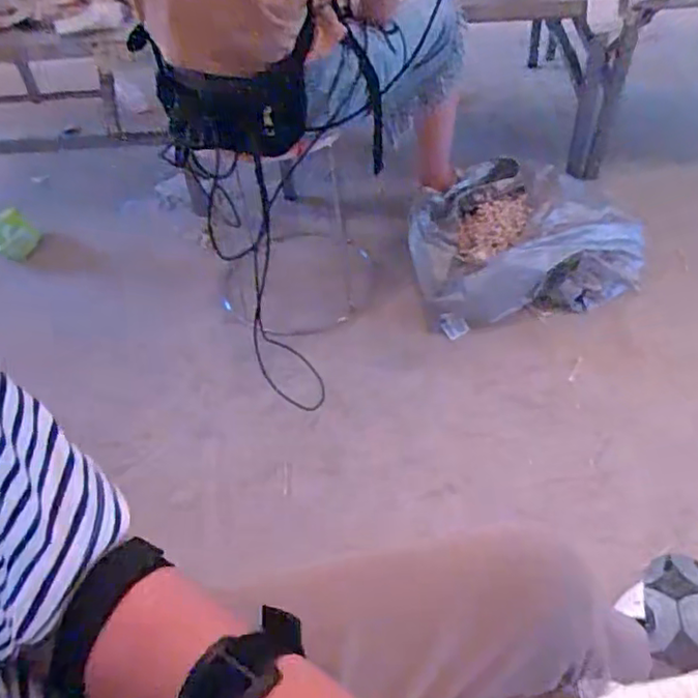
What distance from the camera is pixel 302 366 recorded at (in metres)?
1.278

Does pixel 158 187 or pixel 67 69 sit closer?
pixel 67 69

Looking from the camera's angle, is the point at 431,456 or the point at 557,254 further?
the point at 557,254

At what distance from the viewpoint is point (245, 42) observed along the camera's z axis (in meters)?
0.970

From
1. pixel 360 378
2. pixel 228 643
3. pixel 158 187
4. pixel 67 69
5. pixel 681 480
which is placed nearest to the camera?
pixel 228 643

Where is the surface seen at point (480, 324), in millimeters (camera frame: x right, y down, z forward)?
(272, -51, 1333)

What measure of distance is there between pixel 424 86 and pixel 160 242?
0.748 metres

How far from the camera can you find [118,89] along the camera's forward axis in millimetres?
1435

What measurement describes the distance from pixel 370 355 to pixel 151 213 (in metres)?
0.747

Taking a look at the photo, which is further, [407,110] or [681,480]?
[407,110]

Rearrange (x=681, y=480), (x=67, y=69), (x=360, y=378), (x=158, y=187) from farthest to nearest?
(x=158, y=187), (x=67, y=69), (x=360, y=378), (x=681, y=480)

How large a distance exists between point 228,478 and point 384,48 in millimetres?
804

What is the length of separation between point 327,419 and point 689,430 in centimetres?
66.6

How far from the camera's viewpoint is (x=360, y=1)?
1.224 m

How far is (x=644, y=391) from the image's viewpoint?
1.242m

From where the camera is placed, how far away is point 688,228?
5.359 ft

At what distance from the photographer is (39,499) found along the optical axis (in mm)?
296

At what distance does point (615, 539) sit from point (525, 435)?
0.219m

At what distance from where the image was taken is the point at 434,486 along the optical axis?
3.624 feet

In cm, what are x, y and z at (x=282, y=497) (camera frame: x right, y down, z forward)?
(-11.8, 26.1, 112.9)

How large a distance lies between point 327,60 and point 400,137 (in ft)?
1.840

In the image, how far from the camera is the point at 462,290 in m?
1.307

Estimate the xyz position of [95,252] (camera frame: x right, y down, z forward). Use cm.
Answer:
(-64.7, -24.7, 163.9)
